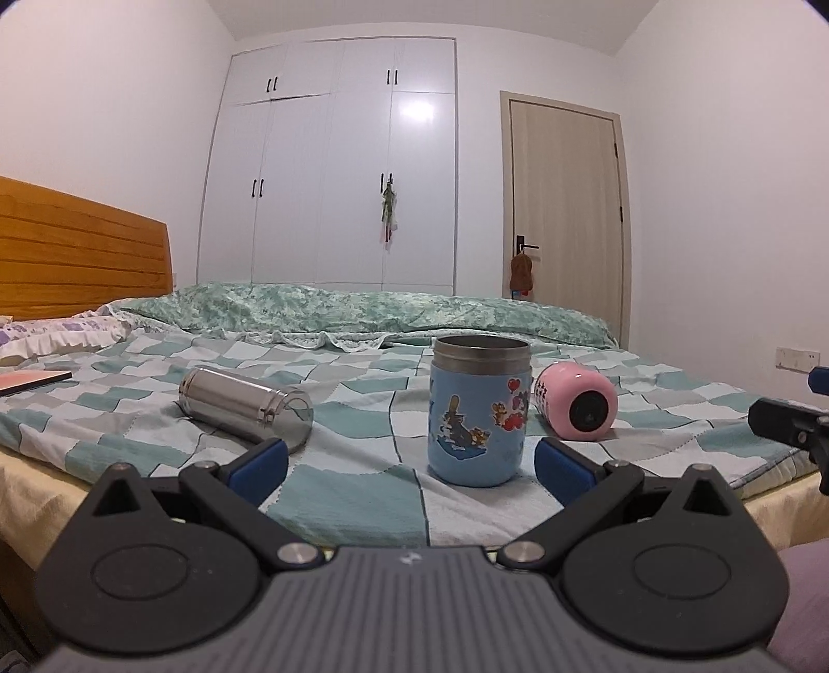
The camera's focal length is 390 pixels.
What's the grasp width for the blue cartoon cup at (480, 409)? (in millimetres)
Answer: 80mm
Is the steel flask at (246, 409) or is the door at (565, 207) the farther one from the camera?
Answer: The door
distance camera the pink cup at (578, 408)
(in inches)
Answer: 15.3in
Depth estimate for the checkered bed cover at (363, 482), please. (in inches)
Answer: 11.3in
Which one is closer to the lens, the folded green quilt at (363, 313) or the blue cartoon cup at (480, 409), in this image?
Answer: The blue cartoon cup
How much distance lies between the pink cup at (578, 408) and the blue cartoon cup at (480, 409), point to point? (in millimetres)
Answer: 167mm
